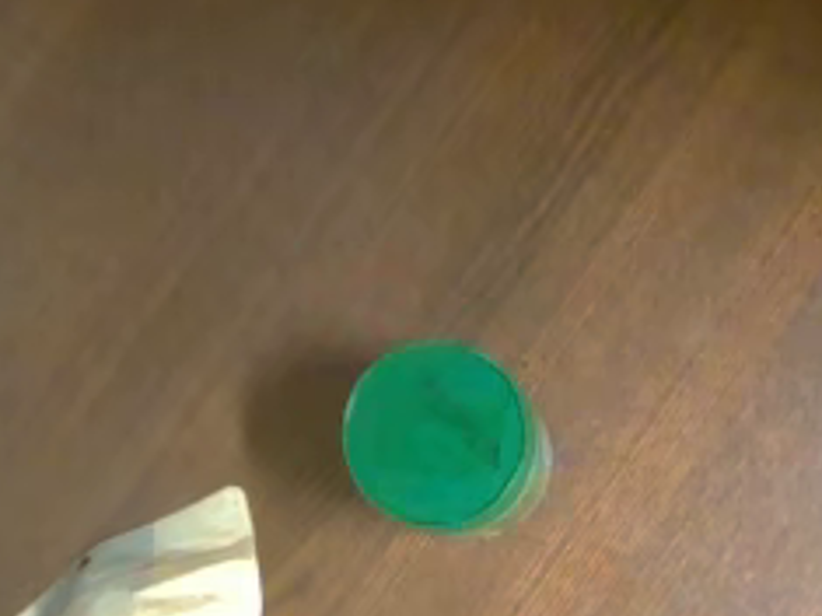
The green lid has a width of 7 centimeters.
